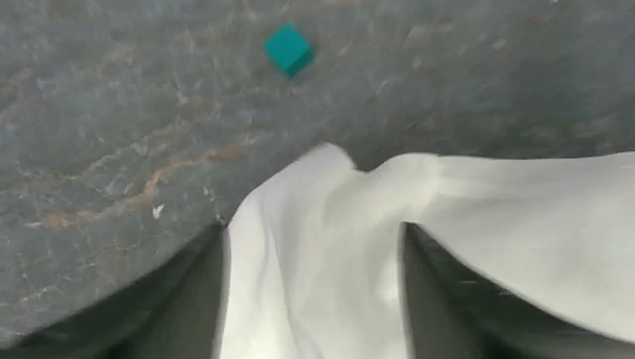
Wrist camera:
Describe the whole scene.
A white cloth with soft folds lies on a dark grey surface with brownish, vein-like markings. A small teal cube sits on the surface beyond the cloth. Two blurry dark gripper fingers reach in from the bottom of the view.
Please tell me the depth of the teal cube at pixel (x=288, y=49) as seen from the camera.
36.2 cm
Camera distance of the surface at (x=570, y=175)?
34.6 cm
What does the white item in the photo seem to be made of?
It seems to be made of soft fabric.
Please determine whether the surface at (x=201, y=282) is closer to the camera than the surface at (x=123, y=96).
Yes
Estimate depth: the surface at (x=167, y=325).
9.0 cm
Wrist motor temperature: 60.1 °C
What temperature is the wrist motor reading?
The wrist motor is reading 60.1 °C.
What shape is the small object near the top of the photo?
A cube.
